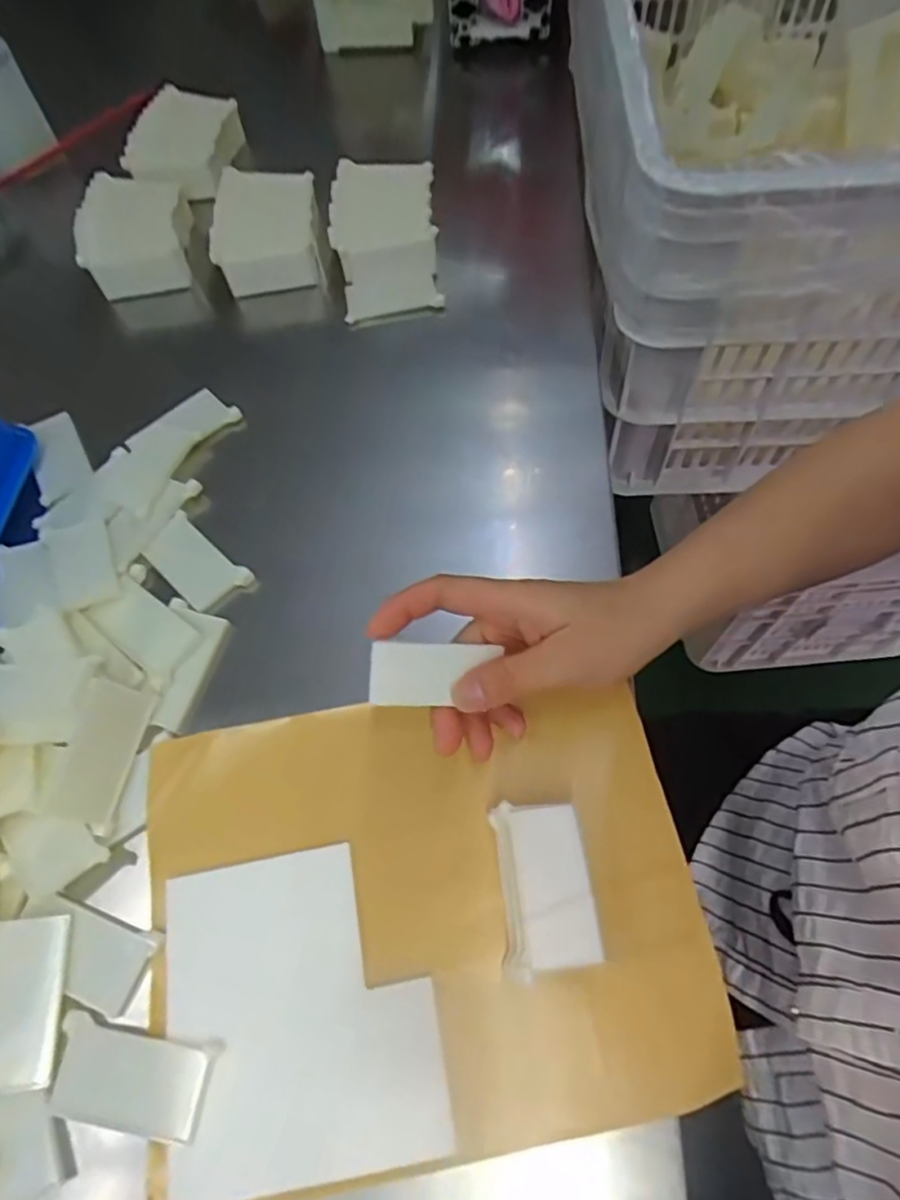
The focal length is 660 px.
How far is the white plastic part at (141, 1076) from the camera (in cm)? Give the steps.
Endpoints: (59, 1061), (203, 1097)
Actual size ~ 6.7 cm
Size in the image = sqrt((203 - 59)**2 + (1097 - 1061)**2) = 148 px
Depth = focal length * actual size / size in the image = 660 * 6.7 / 148 = 29.9 cm
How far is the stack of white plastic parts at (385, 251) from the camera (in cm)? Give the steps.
Endpoints: (347, 159), (362, 323)
Actual size ~ 13.5 cm
Size in the image = sqrt((362 - 347)**2 + (323 - 159)**2) = 165 px
Depth = focal length * actual size / size in the image = 660 * 13.5 / 165 = 54.0 cm
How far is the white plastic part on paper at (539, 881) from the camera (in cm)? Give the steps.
Endpoints: (535, 805), (554, 972)
Actual size ~ 7.9 cm
Size in the image = sqrt((554 - 535)**2 + (972 - 805)**2) = 168 px
Depth = focal length * actual size / size in the image = 660 * 7.9 / 168 = 31.0 cm
